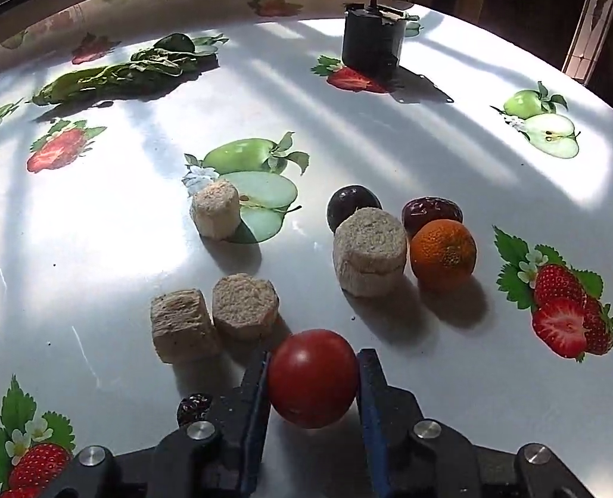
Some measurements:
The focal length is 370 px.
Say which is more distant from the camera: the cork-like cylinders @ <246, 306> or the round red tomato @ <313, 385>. the cork-like cylinders
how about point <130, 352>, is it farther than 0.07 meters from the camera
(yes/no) yes
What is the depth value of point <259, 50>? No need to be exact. 34 centimeters
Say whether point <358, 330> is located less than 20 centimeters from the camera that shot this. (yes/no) yes
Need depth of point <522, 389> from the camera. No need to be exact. 13 centimeters
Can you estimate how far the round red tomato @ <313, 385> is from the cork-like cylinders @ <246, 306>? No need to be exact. 5 centimeters
